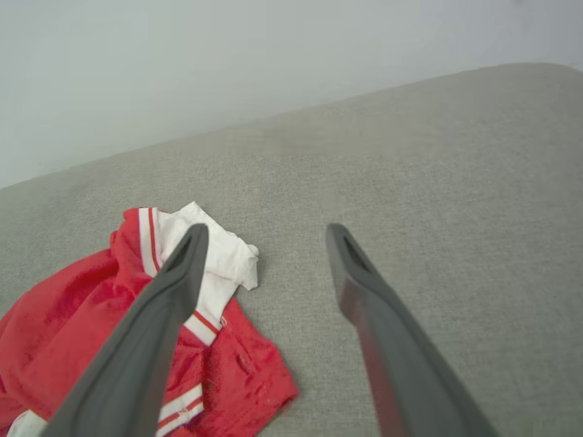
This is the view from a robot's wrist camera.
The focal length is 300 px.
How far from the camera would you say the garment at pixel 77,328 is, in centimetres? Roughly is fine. It's roughly 19 cm from the lens.
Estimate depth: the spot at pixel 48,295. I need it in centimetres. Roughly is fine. 21 cm or so.
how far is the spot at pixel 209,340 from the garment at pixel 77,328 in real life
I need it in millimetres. I'd say 93 mm.
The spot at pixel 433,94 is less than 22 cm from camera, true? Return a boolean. false
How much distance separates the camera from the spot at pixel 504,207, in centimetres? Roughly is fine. The spot at pixel 504,207 sits about 24 cm away.
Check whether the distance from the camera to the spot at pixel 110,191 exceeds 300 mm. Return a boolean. true
